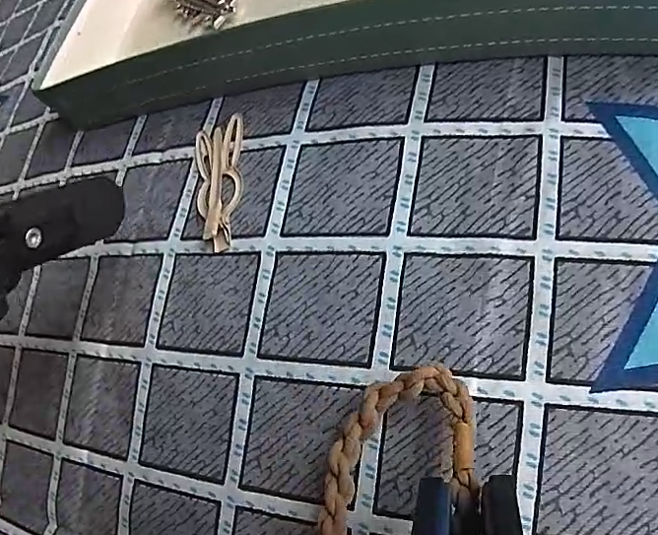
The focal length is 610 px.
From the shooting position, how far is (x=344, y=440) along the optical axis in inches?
6.15

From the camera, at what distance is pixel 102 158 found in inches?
10.21

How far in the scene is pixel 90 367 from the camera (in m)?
0.217

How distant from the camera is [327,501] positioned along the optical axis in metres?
0.150

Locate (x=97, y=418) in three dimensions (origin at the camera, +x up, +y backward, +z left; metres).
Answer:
(-0.052, -0.208, 0.087)

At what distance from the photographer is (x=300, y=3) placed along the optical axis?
0.768ft

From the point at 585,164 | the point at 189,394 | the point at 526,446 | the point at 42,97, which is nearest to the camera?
the point at 526,446

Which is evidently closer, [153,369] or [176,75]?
[153,369]

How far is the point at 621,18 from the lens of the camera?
6.02 inches

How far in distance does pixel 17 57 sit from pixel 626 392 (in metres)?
0.406

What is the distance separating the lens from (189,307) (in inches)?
8.05

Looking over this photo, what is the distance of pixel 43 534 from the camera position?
20.3 centimetres

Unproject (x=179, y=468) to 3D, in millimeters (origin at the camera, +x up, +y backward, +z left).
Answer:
(-62, -184, 50)

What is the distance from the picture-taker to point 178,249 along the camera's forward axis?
21.6 cm

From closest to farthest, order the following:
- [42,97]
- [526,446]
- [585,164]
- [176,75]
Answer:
[526,446]
[585,164]
[176,75]
[42,97]

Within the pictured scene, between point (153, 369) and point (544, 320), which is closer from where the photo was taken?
point (544, 320)

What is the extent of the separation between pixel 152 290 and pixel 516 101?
5.48 inches

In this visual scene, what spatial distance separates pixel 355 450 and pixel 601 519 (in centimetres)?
6.6

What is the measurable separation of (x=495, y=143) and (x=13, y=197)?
24.5 cm

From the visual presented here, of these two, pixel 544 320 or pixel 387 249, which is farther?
pixel 387 249

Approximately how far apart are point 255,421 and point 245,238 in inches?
2.39

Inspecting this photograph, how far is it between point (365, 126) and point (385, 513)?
0.397 feet

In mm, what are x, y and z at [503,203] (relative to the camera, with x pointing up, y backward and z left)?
(19, -167, -49)
